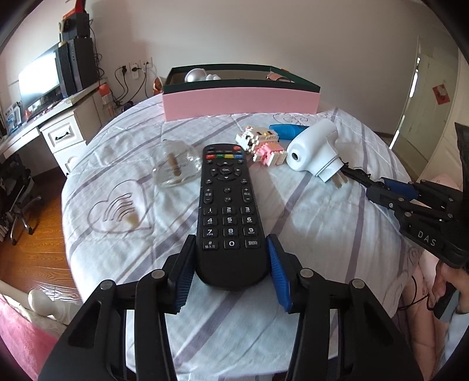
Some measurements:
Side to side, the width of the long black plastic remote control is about 4 cm.
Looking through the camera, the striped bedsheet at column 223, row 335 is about 8 cm away.
